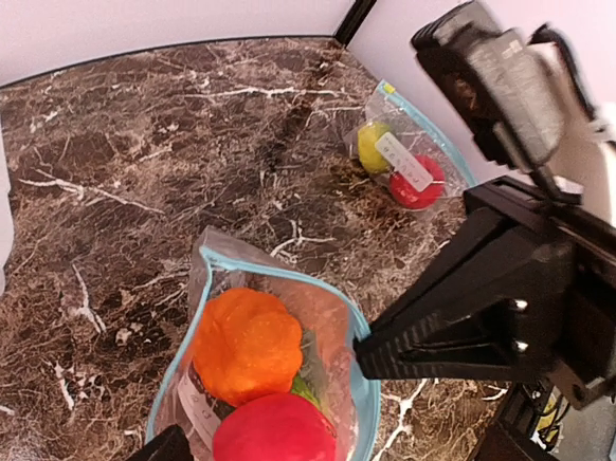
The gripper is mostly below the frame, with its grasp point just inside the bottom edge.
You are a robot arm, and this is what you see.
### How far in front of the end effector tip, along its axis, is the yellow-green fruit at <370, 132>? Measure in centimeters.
42.3

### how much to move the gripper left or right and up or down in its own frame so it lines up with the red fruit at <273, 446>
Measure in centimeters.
3.1 left; 7.0 down

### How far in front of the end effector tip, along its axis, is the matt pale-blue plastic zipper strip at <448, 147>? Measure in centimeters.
39.1

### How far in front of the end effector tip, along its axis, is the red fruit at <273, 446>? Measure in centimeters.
5.0

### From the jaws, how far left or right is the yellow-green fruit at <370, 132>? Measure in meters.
0.050 right

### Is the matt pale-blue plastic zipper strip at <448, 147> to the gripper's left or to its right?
right

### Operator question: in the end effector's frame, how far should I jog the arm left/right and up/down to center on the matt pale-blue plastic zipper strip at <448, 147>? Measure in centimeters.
14.7 right; 3.7 up

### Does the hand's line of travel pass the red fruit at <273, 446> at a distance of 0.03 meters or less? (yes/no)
no

